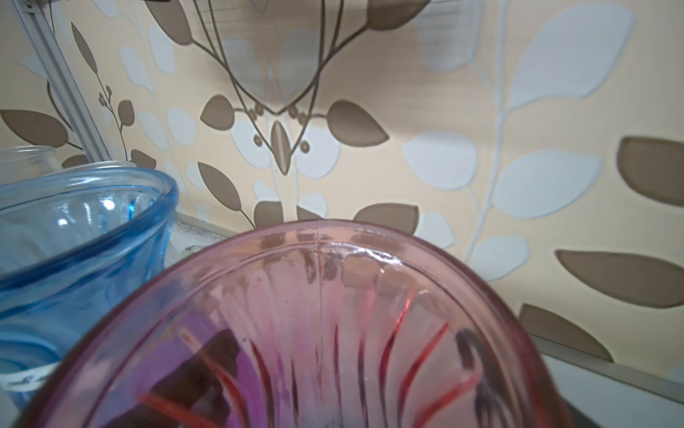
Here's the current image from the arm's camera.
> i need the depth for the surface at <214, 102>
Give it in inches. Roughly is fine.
About 15 inches.
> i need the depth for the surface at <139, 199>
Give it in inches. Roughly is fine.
About 5 inches.
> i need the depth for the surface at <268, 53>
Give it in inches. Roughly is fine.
About 12 inches.
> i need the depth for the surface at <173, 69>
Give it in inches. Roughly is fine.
About 15 inches.
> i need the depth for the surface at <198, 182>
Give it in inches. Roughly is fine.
About 19 inches.
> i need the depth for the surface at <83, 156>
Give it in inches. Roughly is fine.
About 23 inches.
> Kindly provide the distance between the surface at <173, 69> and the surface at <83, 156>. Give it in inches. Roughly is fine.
About 16 inches.
